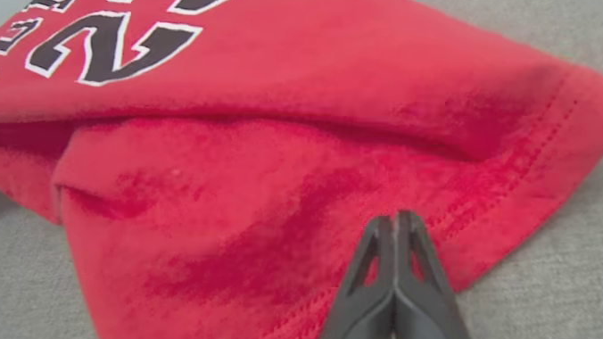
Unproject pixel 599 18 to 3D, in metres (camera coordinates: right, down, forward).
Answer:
(0.103, -0.054, 0.138)

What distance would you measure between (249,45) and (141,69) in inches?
1.57

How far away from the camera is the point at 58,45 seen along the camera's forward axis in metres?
0.21

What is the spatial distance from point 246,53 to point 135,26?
0.184ft

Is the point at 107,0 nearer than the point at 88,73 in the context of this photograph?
No

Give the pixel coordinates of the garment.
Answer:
(318, 125)

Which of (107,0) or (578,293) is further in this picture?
(107,0)

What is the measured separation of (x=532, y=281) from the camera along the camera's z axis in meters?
0.10

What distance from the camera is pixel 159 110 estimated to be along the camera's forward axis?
162 mm

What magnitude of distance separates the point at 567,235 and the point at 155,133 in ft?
0.44

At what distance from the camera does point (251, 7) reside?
17.2 centimetres

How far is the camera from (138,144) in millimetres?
163

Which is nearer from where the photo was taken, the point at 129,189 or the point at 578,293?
the point at 578,293

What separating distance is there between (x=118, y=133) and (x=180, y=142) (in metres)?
0.03

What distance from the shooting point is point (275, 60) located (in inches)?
6.07

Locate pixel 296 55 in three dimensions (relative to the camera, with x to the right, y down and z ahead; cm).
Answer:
(-0.1, -3.8, 15.2)

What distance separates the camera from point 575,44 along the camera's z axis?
0.443ft

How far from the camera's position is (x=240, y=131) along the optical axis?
0.497ft
